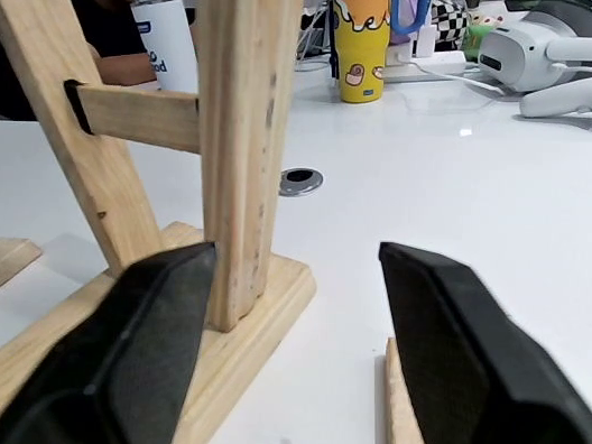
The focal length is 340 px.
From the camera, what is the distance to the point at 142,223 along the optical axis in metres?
0.236

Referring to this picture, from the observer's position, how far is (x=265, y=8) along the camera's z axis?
10.8cm

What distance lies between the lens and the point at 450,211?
296mm

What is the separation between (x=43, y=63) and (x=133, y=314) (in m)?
0.190

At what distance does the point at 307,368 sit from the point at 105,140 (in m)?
0.184

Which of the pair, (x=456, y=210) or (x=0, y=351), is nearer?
(x=0, y=351)

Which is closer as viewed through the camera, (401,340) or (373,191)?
(401,340)

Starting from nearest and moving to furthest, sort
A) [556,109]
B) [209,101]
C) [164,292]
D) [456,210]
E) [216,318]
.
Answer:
[164,292], [209,101], [216,318], [456,210], [556,109]

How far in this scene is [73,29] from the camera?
193 mm

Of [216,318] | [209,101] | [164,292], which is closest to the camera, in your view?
[164,292]

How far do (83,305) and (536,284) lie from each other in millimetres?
293

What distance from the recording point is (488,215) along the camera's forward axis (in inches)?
11.27

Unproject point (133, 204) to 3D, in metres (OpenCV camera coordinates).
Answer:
(-0.110, -0.012, 0.229)

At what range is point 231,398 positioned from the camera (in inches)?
6.79

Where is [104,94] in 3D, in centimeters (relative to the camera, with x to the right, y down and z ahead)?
(-9.7, -6.4, 17.4)

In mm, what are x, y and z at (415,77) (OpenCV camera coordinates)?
(207, -249, 615)

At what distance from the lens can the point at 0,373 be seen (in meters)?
0.177

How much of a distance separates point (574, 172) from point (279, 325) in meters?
0.317

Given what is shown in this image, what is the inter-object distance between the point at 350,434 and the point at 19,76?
0.253 m

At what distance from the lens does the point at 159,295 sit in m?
0.066

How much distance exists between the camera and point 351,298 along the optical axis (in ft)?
0.742

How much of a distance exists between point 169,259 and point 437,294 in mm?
58

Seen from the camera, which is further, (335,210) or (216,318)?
(335,210)
